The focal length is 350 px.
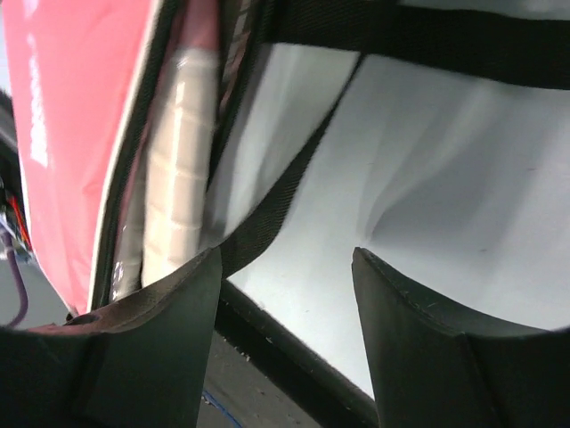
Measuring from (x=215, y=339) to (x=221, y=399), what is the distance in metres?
0.05

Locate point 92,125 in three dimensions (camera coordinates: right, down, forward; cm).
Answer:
(-8.9, -4.1, 15.5)

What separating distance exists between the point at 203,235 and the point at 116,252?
0.05 metres

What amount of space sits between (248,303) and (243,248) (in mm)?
38

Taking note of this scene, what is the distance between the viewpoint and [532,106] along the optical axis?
11.2cm

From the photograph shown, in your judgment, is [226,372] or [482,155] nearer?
[482,155]

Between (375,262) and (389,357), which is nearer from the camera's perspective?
(389,357)

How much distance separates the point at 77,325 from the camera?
0.07m

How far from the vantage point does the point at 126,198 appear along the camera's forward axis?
0.16 m

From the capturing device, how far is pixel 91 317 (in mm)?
77

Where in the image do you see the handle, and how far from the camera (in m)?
[179, 160], 0.146 m

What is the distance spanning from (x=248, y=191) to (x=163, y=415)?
11.9 centimetres

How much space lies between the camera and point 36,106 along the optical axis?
0.18 m

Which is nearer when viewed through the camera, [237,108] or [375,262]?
[375,262]

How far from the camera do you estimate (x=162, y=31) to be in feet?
0.40

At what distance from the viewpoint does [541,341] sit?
4.1 cm

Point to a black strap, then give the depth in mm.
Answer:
(285, 188), 172 mm

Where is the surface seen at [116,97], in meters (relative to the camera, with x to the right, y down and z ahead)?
(-0.071, -0.048, 0.141)

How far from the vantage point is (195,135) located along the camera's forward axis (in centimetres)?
14.4
